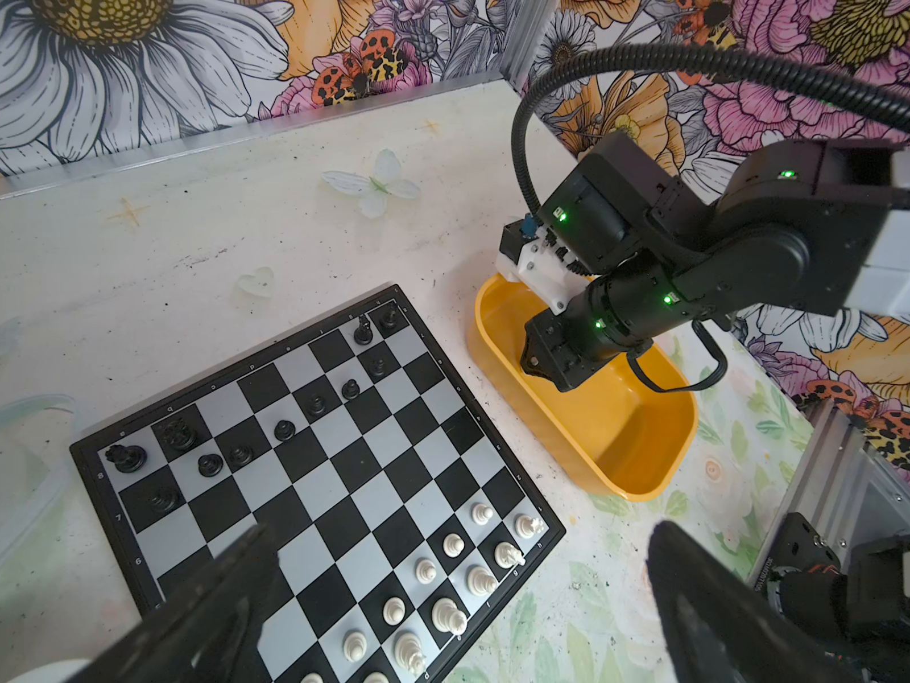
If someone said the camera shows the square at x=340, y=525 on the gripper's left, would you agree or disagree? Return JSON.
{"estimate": "agree"}

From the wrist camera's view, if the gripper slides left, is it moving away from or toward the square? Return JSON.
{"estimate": "toward"}

